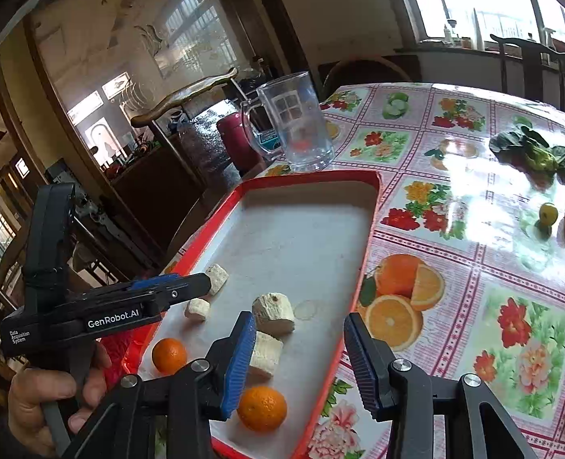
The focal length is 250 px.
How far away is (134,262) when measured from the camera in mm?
1127

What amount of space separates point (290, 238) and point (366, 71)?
1.68 m

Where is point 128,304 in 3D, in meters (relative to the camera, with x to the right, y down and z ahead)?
(-0.091, 0.041, 0.120)

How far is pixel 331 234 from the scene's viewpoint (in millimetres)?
259

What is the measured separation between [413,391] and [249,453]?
0.14 meters

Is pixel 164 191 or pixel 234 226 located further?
pixel 164 191

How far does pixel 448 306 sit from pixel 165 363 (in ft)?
0.79

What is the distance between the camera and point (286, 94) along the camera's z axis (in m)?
0.31

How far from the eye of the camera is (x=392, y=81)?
1.32 m

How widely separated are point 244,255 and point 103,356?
0.19 meters

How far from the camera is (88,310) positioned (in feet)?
0.33

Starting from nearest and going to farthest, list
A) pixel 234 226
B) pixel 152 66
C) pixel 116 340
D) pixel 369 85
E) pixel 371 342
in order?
pixel 371 342 → pixel 234 226 → pixel 369 85 → pixel 116 340 → pixel 152 66

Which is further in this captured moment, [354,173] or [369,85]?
[369,85]

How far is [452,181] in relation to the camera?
0.25 m

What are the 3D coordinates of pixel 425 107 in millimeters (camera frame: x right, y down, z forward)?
(254, -232, 362)

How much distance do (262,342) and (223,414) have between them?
112 mm

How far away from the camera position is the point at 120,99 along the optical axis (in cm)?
353.1

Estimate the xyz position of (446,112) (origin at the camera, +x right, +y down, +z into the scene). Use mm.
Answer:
(282, -218, 334)

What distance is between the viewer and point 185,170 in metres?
0.72

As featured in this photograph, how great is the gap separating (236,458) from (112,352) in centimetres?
66.8

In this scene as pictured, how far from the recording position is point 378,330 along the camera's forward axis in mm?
167

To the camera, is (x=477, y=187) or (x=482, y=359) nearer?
(x=482, y=359)

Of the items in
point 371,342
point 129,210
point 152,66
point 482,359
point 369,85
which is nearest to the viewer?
point 371,342
